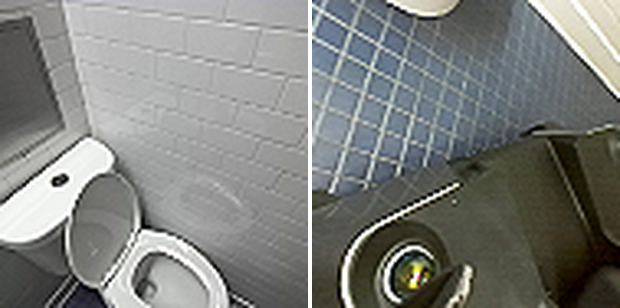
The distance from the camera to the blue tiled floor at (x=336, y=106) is 53.3 cm.
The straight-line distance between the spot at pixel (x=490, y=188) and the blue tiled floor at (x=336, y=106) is 31.3 cm.
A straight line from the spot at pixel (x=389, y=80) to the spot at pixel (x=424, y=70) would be 8.3 cm long.
